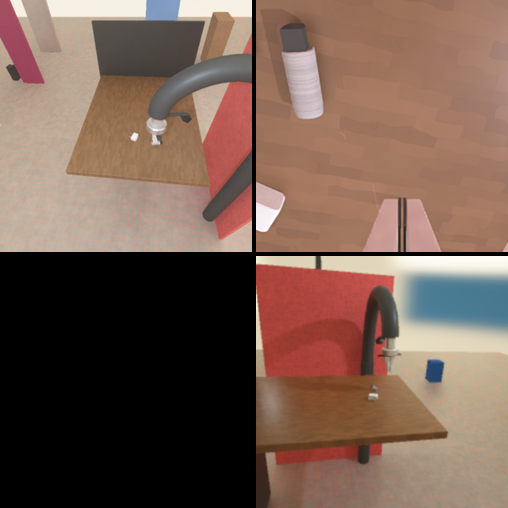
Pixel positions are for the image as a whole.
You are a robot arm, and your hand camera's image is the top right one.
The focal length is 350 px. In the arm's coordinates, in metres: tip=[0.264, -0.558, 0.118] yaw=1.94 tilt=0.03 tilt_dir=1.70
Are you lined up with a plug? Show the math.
Plug: pixel (301, 71)
Spot straight below the gripper: (398, 110)
Error right in the picture ≈ -0.056 m
Error up in the picture ≈ 0.033 m
Picture right, in the arm's axes = (cos(yaw), sin(yaw)) = (cos(1.94), sin(1.94)) = (-0.361, 0.933)
Picture up, in the arm's axes = (-sin(yaw), cos(yaw)) = (-0.933, -0.361)
Move = error right × picture right + error up × picture up = -0.056 × (-0.361, 0.933) + 0.033 × (-0.933, -0.361) = (-0.011, -0.064) m
Target = tip + move = (0.264, -0.558) + (-0.011, -0.064) = (0.253, -0.622) m
Distance to move = √((-0.011)² + (-0.064)²) = 0.065 m
Lined up (within 0.02 m)? 0.065 ≥ 0.02, so no
